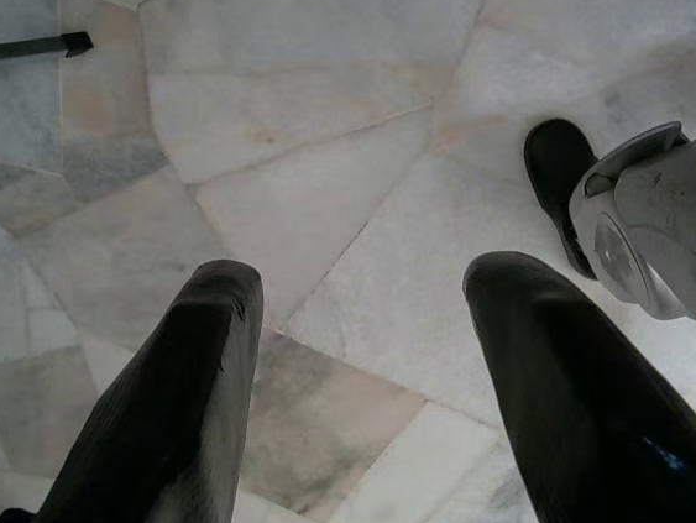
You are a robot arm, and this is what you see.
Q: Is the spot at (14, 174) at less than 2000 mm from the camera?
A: yes
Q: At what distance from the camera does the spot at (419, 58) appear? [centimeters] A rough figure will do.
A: It's about 59 cm away.
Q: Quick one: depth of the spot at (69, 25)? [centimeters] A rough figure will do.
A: The spot at (69, 25) sits about 65 cm away.
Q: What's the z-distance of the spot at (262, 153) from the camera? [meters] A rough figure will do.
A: The depth is 0.66 m.
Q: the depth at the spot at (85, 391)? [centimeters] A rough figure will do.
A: Close to 87 cm.
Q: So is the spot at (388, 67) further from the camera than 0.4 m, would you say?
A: yes
